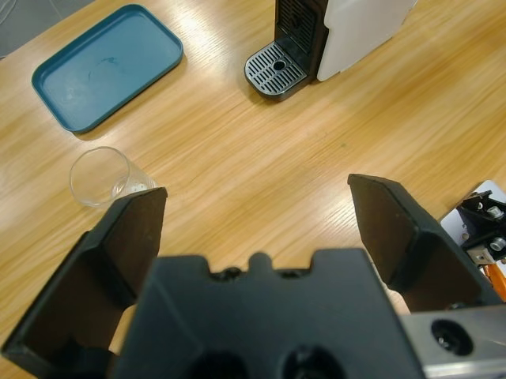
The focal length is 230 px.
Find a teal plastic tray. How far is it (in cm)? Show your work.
Pixel: (107, 65)
Opposite edges: (49, 110), (162, 24)
Apparent span = √((162 - 49)² + (110 - 24)²) = 142 px
Actual span ≈ 24.2 cm
Depth = focal length × actual span / apparent span = 230 × 24.2 / 142 = 39.2 cm
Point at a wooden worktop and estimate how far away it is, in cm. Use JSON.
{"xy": [261, 166], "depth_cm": 35.8}
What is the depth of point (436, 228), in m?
0.072
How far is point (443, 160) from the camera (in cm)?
35.2
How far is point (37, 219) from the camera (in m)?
0.347
